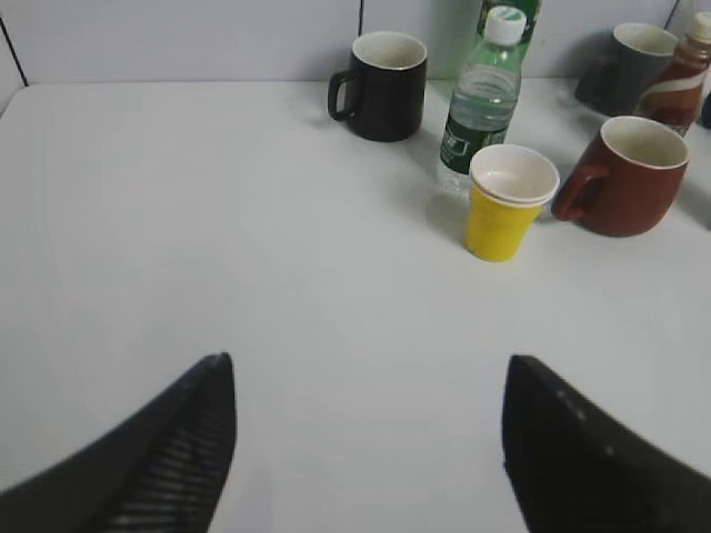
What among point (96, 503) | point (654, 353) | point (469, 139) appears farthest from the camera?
point (469, 139)

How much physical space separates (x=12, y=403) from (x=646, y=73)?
687mm

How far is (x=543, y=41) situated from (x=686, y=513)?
729 millimetres

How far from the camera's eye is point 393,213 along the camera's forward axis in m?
0.526

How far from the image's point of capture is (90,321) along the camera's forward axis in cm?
41.4

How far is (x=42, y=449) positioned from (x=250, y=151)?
337 mm

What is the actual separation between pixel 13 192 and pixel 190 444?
51.4 cm

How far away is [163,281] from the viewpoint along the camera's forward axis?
0.447m

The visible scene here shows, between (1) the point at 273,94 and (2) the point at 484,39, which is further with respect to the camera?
(1) the point at 273,94

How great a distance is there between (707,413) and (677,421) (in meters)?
0.026

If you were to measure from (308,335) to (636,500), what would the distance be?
0.355m

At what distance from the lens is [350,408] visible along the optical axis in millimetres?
378

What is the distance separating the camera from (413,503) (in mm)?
336

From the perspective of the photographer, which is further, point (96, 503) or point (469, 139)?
point (469, 139)

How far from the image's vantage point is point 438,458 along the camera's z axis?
14.06 inches

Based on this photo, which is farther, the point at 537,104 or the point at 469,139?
the point at 537,104

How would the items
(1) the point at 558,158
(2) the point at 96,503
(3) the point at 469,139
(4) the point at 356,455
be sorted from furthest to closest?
(1) the point at 558,158, (3) the point at 469,139, (4) the point at 356,455, (2) the point at 96,503

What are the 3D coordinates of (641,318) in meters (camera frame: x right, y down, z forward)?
(0.235, 0.058, 0.452)

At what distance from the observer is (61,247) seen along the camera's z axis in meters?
0.465

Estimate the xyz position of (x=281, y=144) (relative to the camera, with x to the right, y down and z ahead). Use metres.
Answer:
(-0.080, -0.111, 0.590)

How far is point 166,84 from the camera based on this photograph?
2.159ft

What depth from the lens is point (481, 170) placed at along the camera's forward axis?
47.9 centimetres

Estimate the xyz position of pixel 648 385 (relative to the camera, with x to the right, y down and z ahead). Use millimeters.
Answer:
(215, 102, 406)
